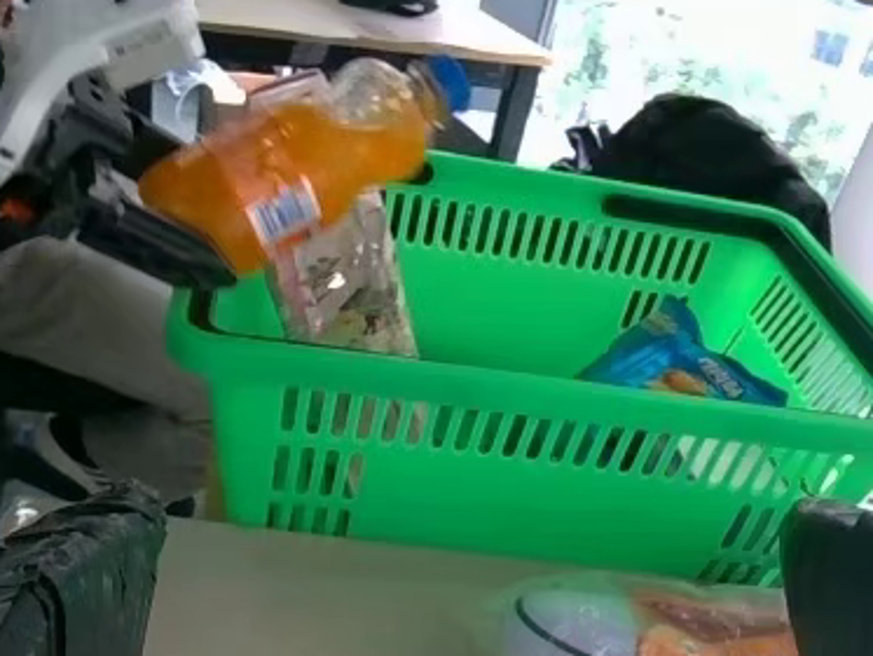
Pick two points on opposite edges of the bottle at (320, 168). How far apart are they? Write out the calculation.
Physical size ≈ 5.2 cm
Edges: (285, 105), (345, 214)
Size in the image = sqrt((345 - 285)^2 + (214 - 105)^2) = 124 px
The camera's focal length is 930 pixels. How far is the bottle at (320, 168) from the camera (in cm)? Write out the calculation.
Distance = focal length * physical size / size in the image = 930 * 5.2 / 124 = 39.0 cm
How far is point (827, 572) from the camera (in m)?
0.091
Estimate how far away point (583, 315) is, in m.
0.659
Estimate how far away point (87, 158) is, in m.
0.341
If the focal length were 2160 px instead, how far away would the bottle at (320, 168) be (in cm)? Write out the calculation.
Distance = focal length * physical size / size in the image = 2160 * 5.2 / 124 = 90.6 cm
